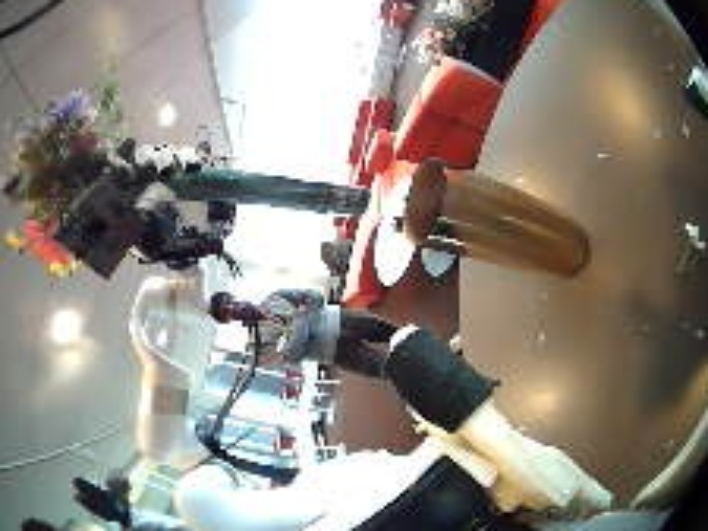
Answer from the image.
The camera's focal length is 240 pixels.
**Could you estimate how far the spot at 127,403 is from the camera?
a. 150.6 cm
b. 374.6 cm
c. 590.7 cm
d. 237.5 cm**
a

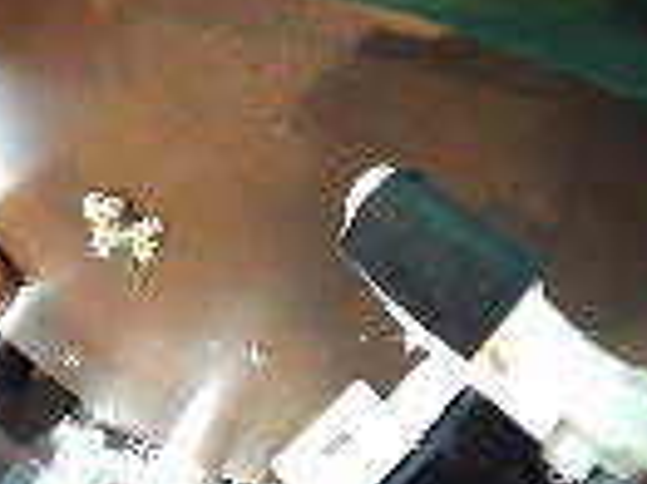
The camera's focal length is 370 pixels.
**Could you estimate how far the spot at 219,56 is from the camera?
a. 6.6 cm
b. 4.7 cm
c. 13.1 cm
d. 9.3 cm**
d

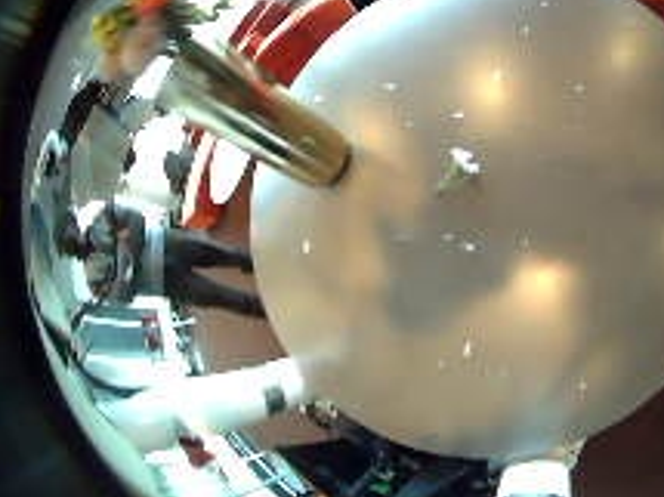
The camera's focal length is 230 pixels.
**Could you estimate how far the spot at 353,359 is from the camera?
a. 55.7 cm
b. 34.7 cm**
b

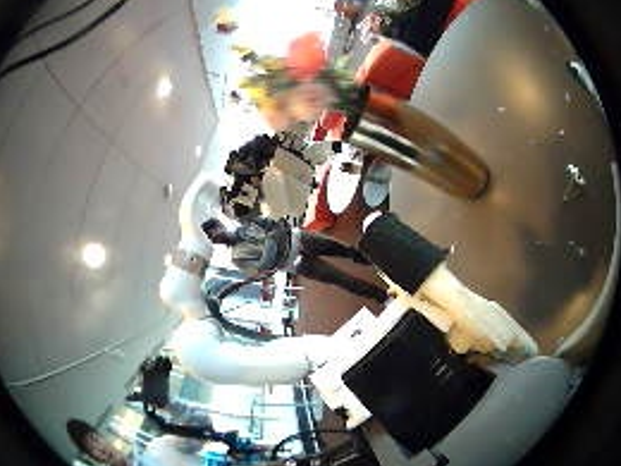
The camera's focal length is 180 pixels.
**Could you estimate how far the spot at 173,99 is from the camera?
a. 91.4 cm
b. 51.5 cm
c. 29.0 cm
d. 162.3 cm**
d

